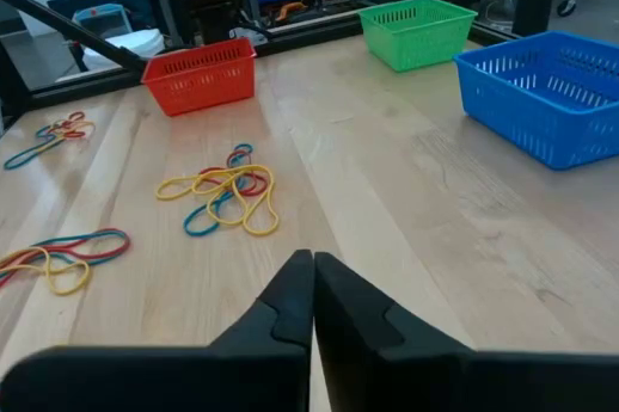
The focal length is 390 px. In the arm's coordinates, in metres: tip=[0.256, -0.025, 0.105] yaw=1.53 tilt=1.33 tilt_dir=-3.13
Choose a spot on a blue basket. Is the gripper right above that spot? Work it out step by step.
Blue basket: pixel (559, 88)
Spot straight below the gripper: below the picture
Gap right in the picture ≈ 0.250 m
Gap up in the picture ≈ 0.295 m
Picture right, in the arm's axes = (cos(yaw), sin(yaw)) = (cos(1.53), sin(1.53)) = (0.041, 0.999)
Picture up, in the arm's axes = (-sin(yaw), cos(yaw)) = (-0.999, 0.041)
Move = gap right · picture right + gap up · picture up = 0.250 · (0.041, 0.999) + 0.295 · (-0.999, 0.041) = (-0.284, 0.262) m
Target = tip + move = (0.256, -0.025) + (-0.284, 0.262) = (-0.028, 0.237) m
Distance to move = √((-0.284)² + 0.262²) = 0.386 m
Lined up (within 0.02 m)? 0.386 ≥ 0.02, so no
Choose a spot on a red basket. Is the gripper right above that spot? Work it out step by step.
Red basket: pixel (198, 78)
Spot straight below the gripper: below the picture
Gap right in the picture ≈ -0.128 m
Gap up in the picture ≈ 0.417 m
Picture right, in the arm's axes = (cos(yaw), sin(yaw)) = (cos(1.53), sin(1.53)) = (0.041, 0.999)
Picture up, in the arm's axes = (-sin(yaw), cos(yaw)) = (-0.999, 0.041)
Move = gap right · picture right + gap up · picture up = -0.128 · (0.041, 0.999) + 0.417 · (-0.999, 0.041) = (-0.422, -0.111) m
Target = tip + move = (0.256, -0.025) + (-0.422, -0.111) = (-0.166, -0.136) m
Distance to move = √((-0.422)² + (-0.111)²) = 0.436 m
Lined up (within 0.02 m)? 0.436 ≥ 0.02, so no
